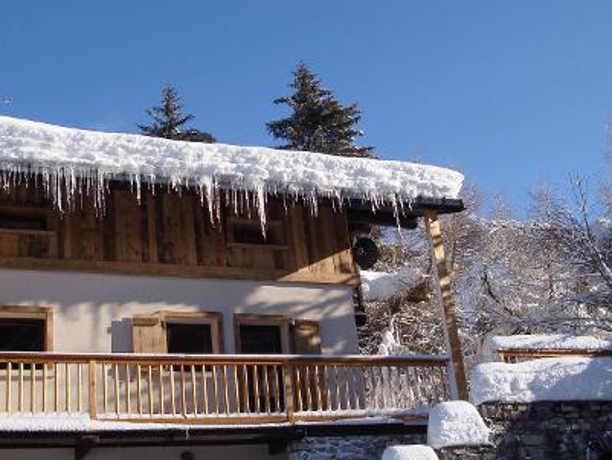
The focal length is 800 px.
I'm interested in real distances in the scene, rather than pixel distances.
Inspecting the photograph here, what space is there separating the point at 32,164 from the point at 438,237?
238 inches

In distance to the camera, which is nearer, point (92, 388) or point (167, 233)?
point (92, 388)

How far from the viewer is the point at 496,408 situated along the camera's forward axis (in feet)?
35.3

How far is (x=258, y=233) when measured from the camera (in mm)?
12910

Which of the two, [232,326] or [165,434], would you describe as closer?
[165,434]

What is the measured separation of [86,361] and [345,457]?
3.59 meters

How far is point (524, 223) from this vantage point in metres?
23.7

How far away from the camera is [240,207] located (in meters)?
12.7

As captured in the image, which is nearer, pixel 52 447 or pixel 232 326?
pixel 52 447

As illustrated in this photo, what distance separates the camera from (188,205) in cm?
1240

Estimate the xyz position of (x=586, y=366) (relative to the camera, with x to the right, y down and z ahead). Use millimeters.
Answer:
(3890, 1897, 11532)

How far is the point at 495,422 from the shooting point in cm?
1066

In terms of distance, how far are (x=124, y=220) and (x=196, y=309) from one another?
5.60 ft

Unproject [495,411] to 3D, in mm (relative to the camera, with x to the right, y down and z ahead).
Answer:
(2469, 2385, 10737)

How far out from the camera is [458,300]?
23006 millimetres

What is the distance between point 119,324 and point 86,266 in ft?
3.14

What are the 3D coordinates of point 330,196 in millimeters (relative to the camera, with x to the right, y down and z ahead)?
(351, -492, 11930)

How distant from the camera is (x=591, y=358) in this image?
11.7 metres

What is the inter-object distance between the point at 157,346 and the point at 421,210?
453 centimetres

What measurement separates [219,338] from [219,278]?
3.04ft

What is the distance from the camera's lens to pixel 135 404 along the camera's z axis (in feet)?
34.6
